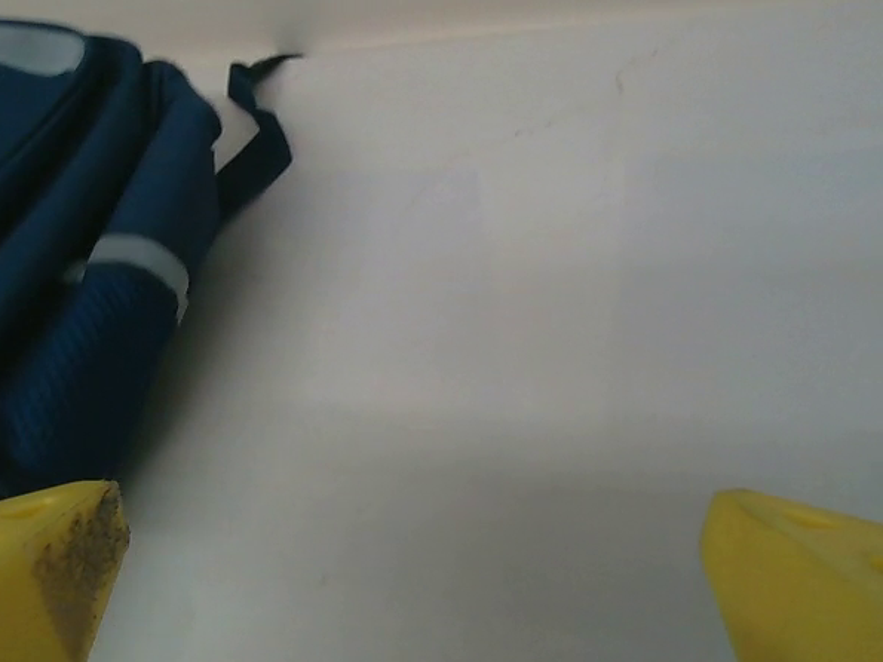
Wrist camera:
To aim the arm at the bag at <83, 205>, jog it 5 inches to the left and 0 inches up.
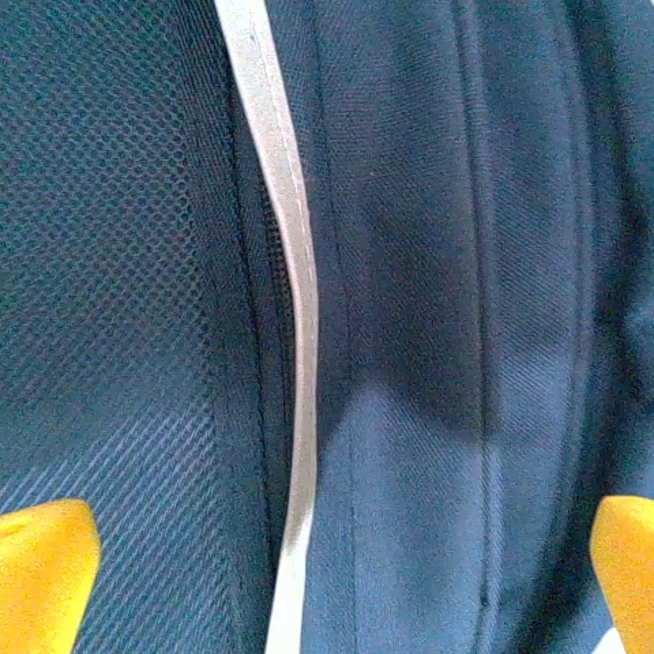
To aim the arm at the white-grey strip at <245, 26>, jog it 1 inch to the left and 3 inches up.
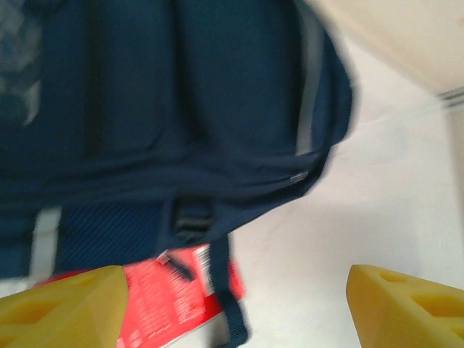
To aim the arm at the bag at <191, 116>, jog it 1 inch to the left and 1 inch up.
